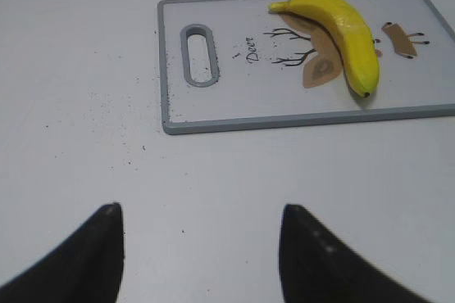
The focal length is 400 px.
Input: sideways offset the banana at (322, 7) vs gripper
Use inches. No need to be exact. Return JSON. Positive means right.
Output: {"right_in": 6}
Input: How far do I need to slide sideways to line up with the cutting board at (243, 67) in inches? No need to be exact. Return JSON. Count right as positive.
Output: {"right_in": 2}
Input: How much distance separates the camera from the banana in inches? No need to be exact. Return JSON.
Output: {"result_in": 19}
